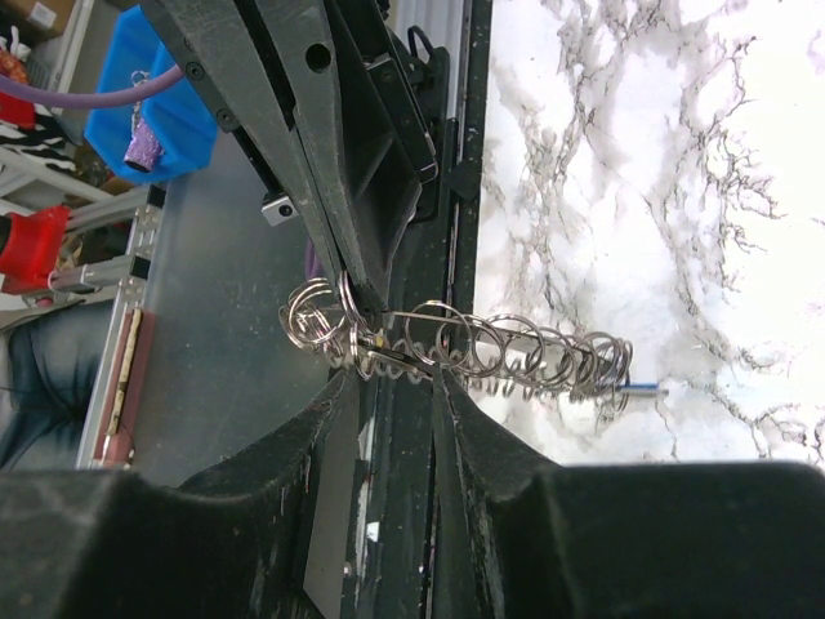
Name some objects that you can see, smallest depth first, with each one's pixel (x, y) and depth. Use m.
purple keychain: [145, 150], 0.677 m
blue plastic bin: [186, 130], 0.696 m
red plastic object: [29, 257], 0.871 m

